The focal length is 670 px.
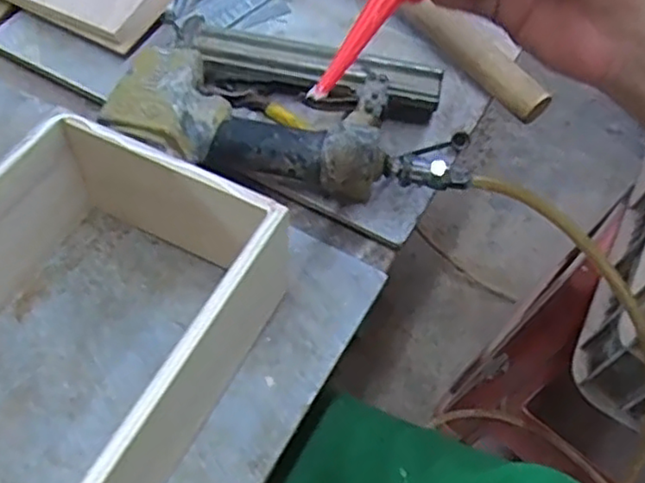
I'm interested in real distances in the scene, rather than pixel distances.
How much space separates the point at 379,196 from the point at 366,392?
26.72 inches

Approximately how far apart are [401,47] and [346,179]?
0.578 feet

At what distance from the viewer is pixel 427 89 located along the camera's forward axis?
1.704 ft

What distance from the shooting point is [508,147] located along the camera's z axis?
1.45 m

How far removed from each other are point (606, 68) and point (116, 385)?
324mm

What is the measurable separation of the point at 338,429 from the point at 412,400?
2.054 ft

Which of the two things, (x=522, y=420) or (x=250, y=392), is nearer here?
(x=250, y=392)

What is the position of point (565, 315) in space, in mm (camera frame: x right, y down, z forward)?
(292, 89, 801)

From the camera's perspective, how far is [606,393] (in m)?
0.61

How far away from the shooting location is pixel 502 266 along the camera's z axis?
131.1cm

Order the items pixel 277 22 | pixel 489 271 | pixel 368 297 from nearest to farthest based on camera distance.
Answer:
pixel 368 297 → pixel 277 22 → pixel 489 271

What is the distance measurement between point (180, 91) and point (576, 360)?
0.45 meters

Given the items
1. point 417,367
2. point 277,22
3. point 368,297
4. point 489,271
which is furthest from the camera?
point 489,271

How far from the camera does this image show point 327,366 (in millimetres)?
427

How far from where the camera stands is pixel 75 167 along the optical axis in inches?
17.58

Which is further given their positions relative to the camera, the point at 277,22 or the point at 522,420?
the point at 522,420

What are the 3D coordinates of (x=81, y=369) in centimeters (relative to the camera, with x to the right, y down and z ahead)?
(-15.0, 8.0, 41.4)

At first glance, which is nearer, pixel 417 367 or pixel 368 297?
pixel 368 297

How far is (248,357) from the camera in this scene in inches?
16.70

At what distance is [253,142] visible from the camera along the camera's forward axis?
1.531 feet

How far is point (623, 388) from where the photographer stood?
1.903 feet

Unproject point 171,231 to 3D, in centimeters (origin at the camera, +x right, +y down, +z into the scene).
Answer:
(-10.4, -0.7, 46.0)

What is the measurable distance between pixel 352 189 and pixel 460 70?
0.17 m
